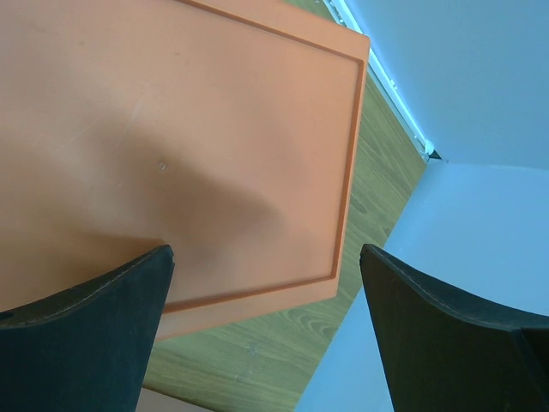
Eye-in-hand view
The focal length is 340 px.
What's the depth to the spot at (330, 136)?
Roughly 0.195 m.

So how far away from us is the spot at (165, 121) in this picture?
Roughly 0.141 m.

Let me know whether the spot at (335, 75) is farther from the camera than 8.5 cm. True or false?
True.

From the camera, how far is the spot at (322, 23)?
Roughly 0.172 m.

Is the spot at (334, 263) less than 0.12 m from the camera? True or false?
False.

